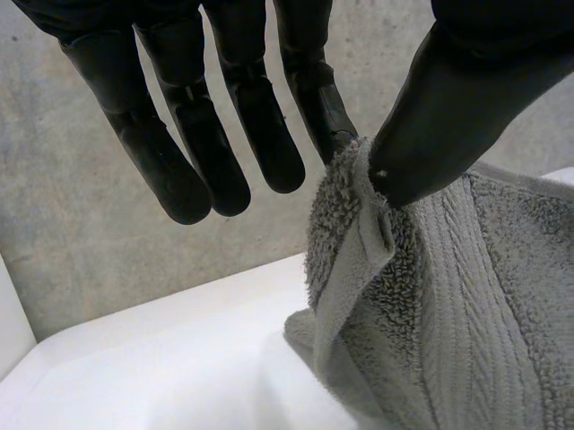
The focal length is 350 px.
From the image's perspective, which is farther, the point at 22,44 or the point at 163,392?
the point at 22,44

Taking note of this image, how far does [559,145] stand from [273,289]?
0.805 metres

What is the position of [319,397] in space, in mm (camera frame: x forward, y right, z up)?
(273, 25, -140)

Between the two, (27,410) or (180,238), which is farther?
(180,238)

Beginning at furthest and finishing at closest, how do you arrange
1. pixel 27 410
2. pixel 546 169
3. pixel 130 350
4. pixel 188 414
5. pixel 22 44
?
pixel 546 169 → pixel 22 44 → pixel 130 350 → pixel 27 410 → pixel 188 414

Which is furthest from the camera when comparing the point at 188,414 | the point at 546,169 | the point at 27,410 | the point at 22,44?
the point at 546,169

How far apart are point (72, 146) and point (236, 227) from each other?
305mm

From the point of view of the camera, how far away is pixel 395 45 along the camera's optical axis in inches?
27.94

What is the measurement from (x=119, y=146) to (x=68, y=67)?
5.65 inches

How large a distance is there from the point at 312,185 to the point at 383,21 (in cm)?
35.8

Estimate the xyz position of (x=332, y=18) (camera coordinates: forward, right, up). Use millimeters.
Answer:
(669, 85, 383)

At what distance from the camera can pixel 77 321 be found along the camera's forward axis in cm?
60.6

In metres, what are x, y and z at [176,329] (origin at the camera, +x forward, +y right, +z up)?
(0.467, -0.149, -0.148)

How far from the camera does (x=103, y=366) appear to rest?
1.339 feet

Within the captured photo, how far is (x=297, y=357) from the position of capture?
1.085 ft

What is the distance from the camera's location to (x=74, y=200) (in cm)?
58.6

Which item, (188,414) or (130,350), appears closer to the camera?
(188,414)

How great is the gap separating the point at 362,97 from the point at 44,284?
0.673 m

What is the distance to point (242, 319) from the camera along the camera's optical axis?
1.472 feet

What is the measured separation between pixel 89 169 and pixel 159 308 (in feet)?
0.856

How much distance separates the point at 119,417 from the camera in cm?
30.6

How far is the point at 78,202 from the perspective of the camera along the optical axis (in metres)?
0.588

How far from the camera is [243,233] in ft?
2.194
